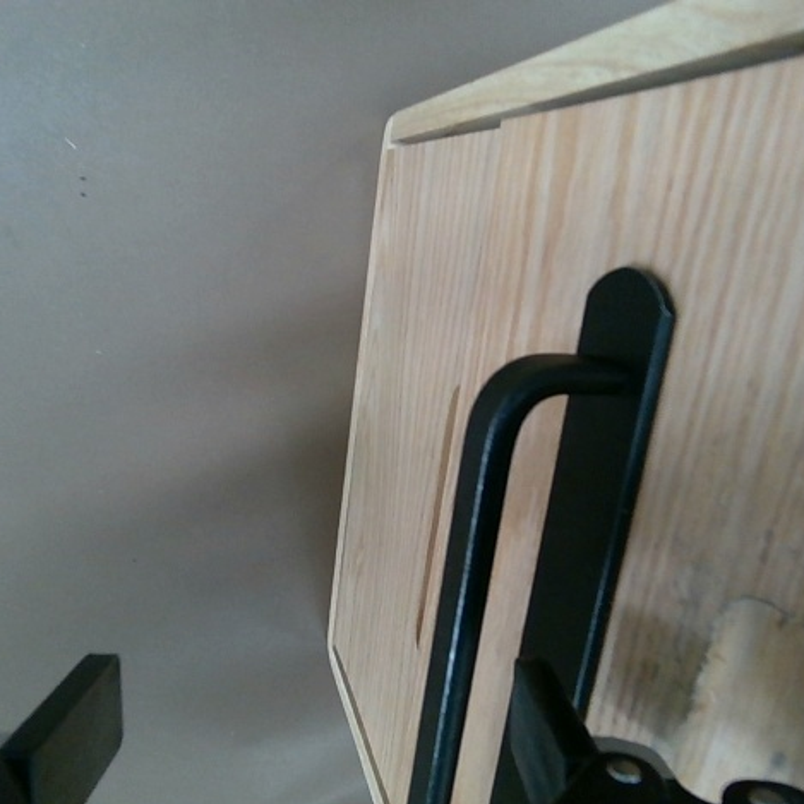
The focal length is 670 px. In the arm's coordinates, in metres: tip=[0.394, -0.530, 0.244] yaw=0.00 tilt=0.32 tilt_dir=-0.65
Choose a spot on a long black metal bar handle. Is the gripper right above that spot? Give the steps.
Long black metal bar handle: pixel (628, 312)
Spot straight below the gripper: (229, 374)
Gap right in the picture ≈ 0.071 m
Gap up in the picture ≈ 0.078 m
Picture right, in the arm's axes = (cos(yaw), sin(yaw)) = (cos(0.00), sin(0.00)) = (1.000, 0.000)
Picture up, in the arm's axes = (-sin(yaw), cos(yaw)) = (0.000, 1.000)
Move = gap right · picture right + gap up · picture up = 0.071 · (1.000, 0.000) + 0.078 · (0.000, 1.000) = (0.071, 0.078) m
Goal = tip + move = (0.394, -0.530) + (0.071, 0.078) = (0.465, -0.452) m
Length of the move = √(0.071² + 0.078²) = 0.105 m
Lined up (within 0.02 m)? 0.105 ≥ 0.02, so no
